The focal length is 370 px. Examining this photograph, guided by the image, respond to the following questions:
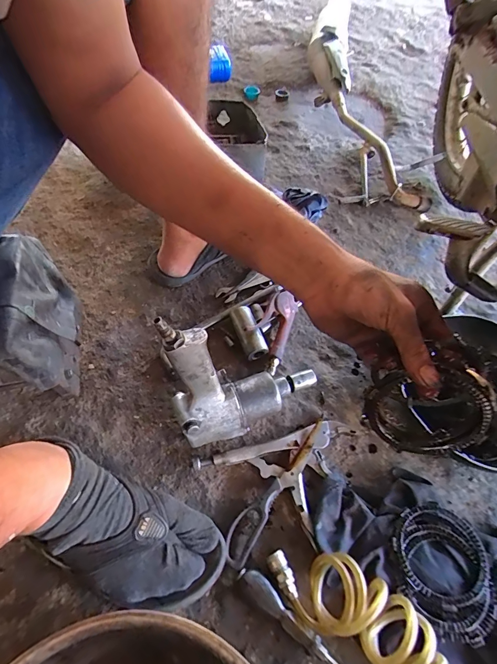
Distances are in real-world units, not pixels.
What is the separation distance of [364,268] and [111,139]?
0.262 metres

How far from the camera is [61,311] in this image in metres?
0.537

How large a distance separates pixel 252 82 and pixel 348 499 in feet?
3.765

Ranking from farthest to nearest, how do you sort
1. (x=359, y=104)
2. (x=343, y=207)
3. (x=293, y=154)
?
1. (x=359, y=104)
2. (x=293, y=154)
3. (x=343, y=207)

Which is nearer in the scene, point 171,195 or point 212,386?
point 171,195

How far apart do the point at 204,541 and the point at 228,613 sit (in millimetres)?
88

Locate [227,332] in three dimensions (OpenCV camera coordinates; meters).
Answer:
(-0.036, 0.000, 0.619)

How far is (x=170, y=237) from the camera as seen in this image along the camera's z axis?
0.589 m

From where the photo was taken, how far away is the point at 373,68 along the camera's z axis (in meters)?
1.171

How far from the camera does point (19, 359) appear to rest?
0.425 m

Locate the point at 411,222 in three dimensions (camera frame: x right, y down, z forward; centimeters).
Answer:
(35.7, -24.0, 80.8)

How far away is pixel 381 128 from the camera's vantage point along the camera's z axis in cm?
100.3

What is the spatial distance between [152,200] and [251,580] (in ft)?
1.403

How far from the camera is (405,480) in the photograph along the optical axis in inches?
19.12

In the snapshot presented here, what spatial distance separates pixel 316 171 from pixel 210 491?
74.4 cm

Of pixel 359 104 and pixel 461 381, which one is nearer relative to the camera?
pixel 461 381

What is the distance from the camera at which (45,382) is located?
47.7 cm

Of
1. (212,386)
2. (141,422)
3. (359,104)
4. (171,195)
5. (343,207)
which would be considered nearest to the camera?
(171,195)

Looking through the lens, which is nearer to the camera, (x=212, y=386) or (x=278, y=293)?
(x=212, y=386)

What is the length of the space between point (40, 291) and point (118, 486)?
276 millimetres

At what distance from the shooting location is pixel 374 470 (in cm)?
51.7

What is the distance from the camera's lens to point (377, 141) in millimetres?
791

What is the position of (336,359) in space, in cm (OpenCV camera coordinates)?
(14.7, 4.5, 61.7)
